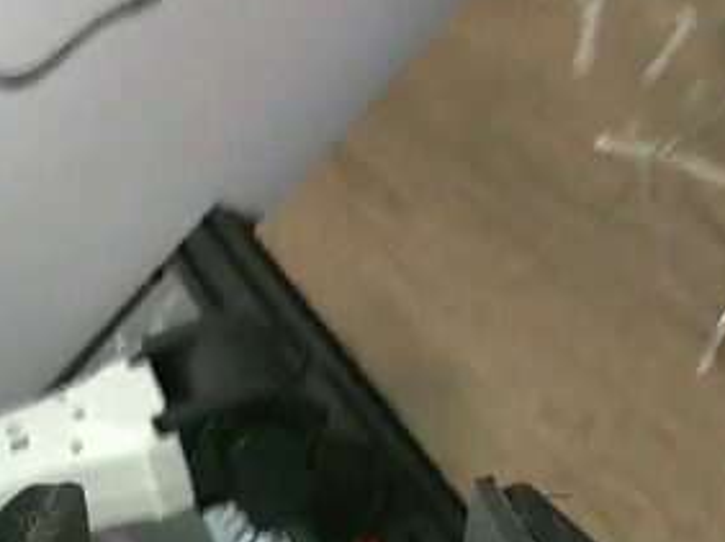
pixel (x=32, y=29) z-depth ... 0.65 m
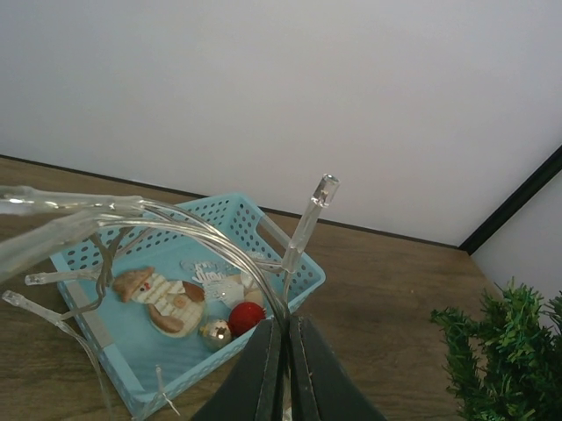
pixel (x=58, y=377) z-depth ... 0.35 m
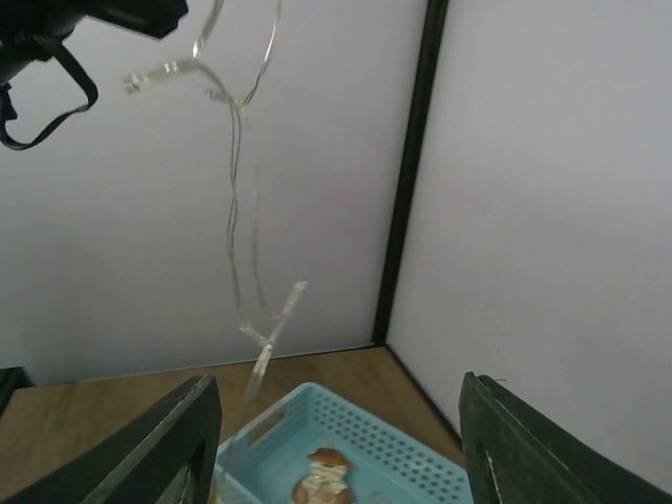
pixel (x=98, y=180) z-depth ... 0.67 m
